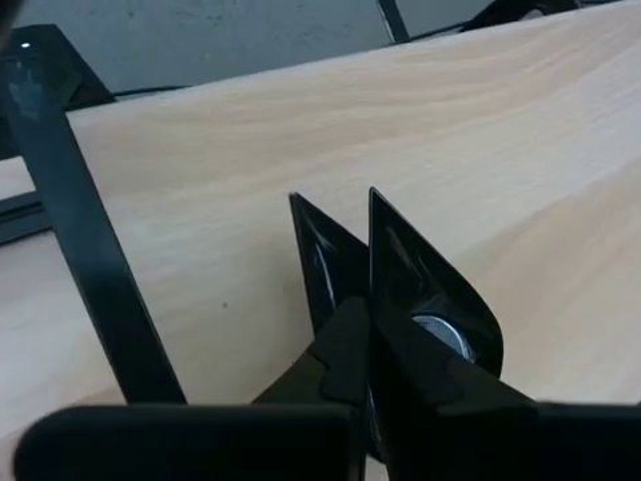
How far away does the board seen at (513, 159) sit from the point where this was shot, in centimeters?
Approx. 19.2 cm
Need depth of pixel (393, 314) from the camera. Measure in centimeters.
Approx. 9.4 cm
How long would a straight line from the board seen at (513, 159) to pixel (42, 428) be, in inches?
Approx. 7.8 in
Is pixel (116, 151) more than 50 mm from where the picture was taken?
Yep
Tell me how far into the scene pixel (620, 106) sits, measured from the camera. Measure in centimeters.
Approx. 23.1 cm
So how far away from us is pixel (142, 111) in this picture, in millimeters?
Approx. 129 mm
